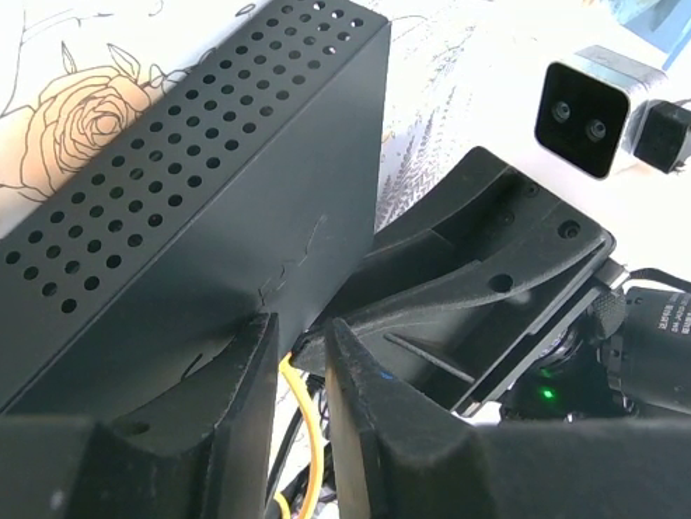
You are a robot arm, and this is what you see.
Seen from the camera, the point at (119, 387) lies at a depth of 10.0 cm.
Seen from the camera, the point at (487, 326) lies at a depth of 22.3 cm.
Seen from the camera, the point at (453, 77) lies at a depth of 26.3 cm.
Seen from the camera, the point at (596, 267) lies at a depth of 21.6 cm.
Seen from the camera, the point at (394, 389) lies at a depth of 9.3 cm.
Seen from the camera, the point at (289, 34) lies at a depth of 11.5 cm.
